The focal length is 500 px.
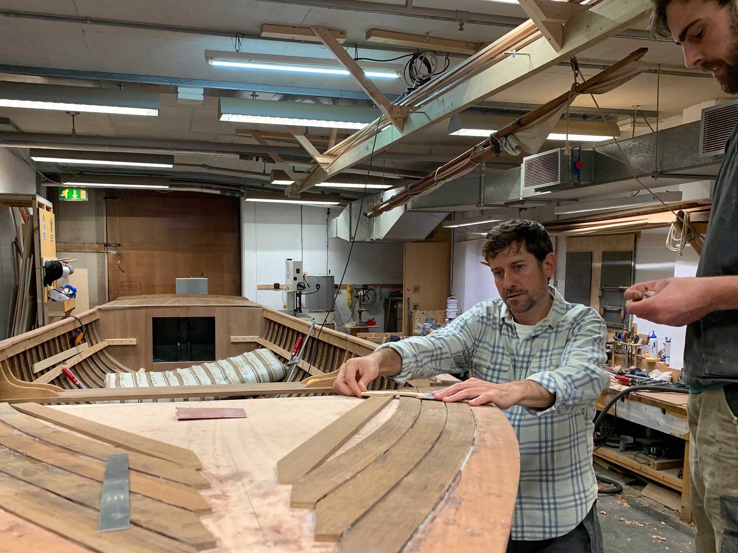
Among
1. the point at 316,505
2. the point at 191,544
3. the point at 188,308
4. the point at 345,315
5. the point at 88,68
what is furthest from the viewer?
the point at 345,315

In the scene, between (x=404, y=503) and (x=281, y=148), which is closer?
(x=404, y=503)

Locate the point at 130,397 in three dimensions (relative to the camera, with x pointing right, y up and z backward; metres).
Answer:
(-1.07, -0.54, -2.23)

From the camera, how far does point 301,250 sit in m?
11.4

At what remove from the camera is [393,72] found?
13.9 ft

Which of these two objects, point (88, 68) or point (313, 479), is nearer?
point (313, 479)

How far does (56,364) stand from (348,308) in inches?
300

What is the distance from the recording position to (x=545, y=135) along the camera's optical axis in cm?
369

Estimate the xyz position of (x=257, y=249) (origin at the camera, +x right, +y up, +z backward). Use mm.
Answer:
(-2465, 593, -11001)

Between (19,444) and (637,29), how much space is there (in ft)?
12.2

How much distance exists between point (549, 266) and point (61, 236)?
11.1 meters

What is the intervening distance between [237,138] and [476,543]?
23.7ft

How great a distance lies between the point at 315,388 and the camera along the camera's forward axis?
2.43 m

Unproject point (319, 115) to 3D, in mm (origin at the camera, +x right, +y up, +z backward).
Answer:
(-461, 1494, -4655)

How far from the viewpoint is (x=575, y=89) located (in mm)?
2938

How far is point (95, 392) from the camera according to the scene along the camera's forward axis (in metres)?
2.34

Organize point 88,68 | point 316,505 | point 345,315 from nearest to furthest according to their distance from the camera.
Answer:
point 316,505 → point 88,68 → point 345,315

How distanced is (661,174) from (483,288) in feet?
20.0

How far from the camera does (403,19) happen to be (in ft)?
12.1

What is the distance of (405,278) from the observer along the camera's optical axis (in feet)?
34.6

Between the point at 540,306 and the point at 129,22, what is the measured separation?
3667 mm

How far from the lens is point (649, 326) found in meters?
5.42
